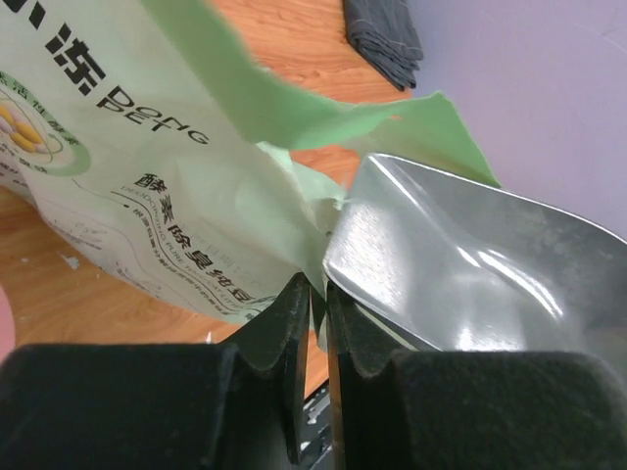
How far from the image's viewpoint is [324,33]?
1.792 feet

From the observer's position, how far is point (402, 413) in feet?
0.12

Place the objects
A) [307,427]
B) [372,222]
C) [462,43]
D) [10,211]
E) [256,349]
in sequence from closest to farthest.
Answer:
[256,349], [372,222], [10,211], [307,427], [462,43]

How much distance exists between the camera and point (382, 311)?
128mm

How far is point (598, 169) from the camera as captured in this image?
61.1cm

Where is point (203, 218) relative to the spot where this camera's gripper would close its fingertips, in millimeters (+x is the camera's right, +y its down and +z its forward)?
(-45, -26, 1)

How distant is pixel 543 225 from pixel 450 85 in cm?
64.8

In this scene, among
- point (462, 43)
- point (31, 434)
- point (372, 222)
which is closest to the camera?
point (31, 434)

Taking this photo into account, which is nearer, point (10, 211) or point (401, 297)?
point (401, 297)

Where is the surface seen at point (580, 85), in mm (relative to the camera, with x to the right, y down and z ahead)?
(411, -241, 596)

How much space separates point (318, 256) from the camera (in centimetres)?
13.5

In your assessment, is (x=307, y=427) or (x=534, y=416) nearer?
(x=534, y=416)

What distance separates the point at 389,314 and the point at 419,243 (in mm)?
31

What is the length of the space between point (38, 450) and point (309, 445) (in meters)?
0.45

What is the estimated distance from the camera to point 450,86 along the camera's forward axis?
28.11 inches

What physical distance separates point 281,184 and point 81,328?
0.791 feet

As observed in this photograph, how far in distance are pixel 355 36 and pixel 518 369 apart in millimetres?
631

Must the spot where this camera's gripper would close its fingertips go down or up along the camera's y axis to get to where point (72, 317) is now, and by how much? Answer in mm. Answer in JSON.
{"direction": "down", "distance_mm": 40}

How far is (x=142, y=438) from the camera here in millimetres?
30

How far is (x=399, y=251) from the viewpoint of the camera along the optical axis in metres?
0.14

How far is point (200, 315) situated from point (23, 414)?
0.34m

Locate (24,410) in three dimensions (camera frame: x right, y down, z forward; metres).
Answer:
(-0.024, 0.014, 0.031)

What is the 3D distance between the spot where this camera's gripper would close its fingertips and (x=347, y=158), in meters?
0.42

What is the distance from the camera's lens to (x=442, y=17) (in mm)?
692

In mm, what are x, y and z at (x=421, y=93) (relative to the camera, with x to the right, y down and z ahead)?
(201, -285, 749)

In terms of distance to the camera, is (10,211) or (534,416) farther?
(10,211)

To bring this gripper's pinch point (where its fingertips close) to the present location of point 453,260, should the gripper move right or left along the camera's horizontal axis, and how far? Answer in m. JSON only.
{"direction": "right", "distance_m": 0.054}
